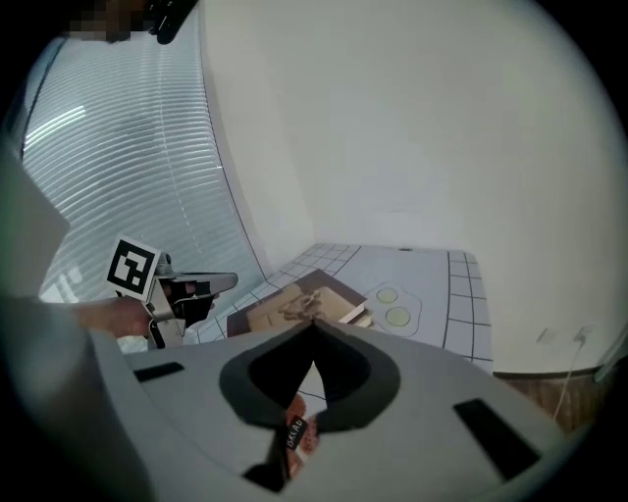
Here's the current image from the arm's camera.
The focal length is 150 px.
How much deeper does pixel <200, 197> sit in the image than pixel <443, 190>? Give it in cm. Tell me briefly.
Estimated 5.5 cm.
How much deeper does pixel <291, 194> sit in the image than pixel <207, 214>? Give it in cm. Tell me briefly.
Estimated 20.0 cm.
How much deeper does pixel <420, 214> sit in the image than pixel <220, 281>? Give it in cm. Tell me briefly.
Estimated 18.6 cm.
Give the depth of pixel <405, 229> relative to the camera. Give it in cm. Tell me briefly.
Its depth is about 42.2 cm.
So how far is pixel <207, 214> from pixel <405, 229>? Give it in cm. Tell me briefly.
About 60.9 cm, straight-line.
